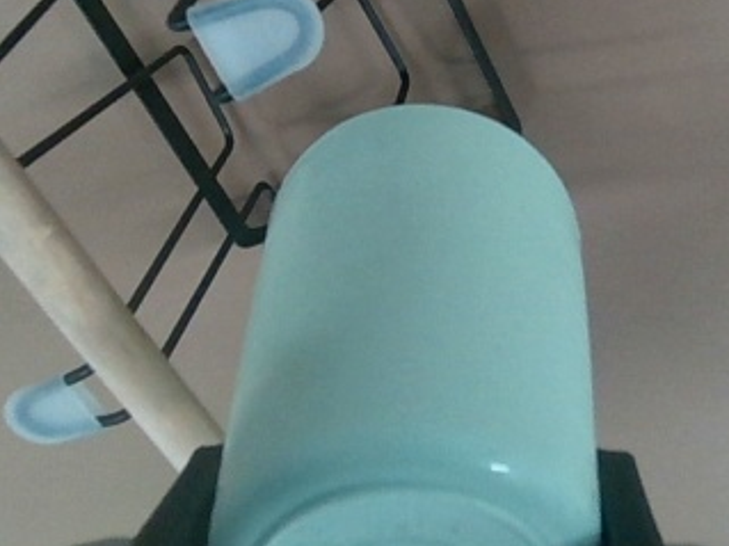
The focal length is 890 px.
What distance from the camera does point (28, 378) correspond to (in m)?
0.465

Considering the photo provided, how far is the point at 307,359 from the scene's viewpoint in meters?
0.142

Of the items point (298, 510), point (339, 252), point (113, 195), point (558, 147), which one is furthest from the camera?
point (113, 195)

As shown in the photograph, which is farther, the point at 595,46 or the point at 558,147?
the point at 558,147

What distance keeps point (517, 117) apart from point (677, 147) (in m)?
0.064

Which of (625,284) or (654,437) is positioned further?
(654,437)

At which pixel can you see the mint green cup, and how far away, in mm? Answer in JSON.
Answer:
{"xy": [407, 421], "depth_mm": 126}

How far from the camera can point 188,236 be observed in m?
0.398

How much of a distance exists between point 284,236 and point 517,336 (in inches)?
2.26

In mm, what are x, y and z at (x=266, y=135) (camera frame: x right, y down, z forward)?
(-39, -56, 362)

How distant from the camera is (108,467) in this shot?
19.58 inches

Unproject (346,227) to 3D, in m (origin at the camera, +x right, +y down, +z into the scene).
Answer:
(-0.003, -0.009, 0.164)

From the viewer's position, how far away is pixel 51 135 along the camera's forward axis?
373mm

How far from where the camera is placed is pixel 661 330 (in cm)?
38.5

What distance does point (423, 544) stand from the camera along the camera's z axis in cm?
12.7

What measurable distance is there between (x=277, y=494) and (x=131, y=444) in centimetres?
37.6

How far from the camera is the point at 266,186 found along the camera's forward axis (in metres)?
0.374

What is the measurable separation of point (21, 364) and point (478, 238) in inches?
14.12
